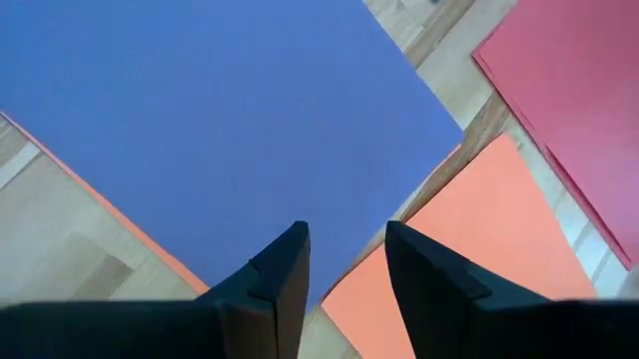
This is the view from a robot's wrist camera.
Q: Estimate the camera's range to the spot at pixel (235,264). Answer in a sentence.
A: It's roughly 23.2 centimetres from the lens.
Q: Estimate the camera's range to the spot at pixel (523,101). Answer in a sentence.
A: It's roughly 30.9 centimetres from the lens.
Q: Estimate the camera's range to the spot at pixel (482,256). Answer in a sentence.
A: It's roughly 29.9 centimetres from the lens.
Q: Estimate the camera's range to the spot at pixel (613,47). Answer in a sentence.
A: It's roughly 34.5 centimetres from the lens.
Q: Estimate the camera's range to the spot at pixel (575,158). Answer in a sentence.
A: It's roughly 33.1 centimetres from the lens.
